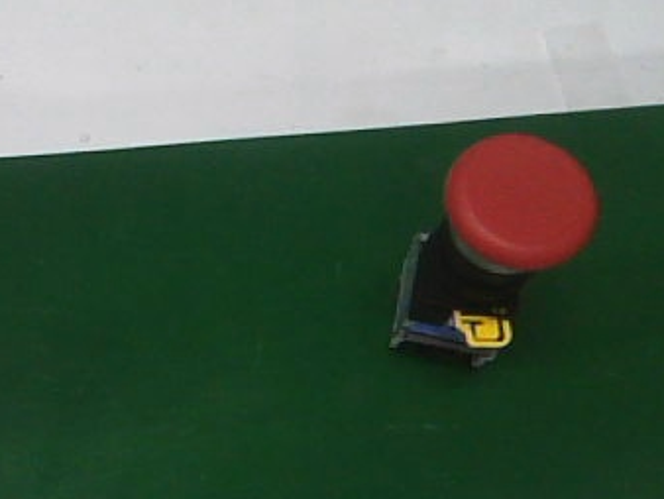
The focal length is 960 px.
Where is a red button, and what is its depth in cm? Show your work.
Pixel: (521, 195)
Opposite edges: (452, 167), (590, 236)
Size in the image = sqrt((590 - 452)^2 + (236 - 167)^2) = 154 px
Real size: about 3.8 cm
Distance = focal length * real size / size in the image = 960 * 3.8 / 154 = 23.7 cm
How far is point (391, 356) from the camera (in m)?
0.304
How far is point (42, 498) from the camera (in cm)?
28.3
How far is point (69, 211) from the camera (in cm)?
31.7
